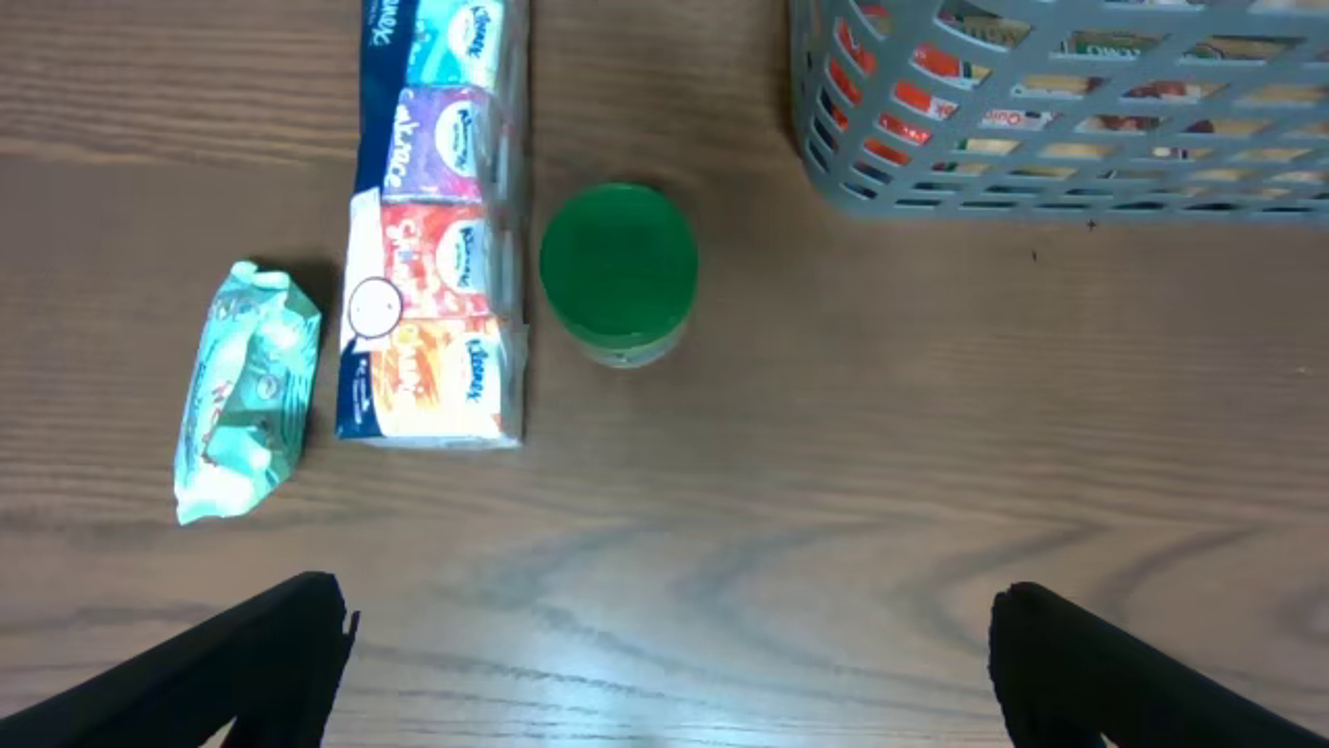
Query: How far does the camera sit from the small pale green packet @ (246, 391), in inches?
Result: around 12.1 in
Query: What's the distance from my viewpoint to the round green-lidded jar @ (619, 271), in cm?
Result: around 27.6 cm
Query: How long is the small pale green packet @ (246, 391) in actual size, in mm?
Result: around 119 mm
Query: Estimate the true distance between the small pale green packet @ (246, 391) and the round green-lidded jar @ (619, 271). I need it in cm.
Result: around 18.4 cm
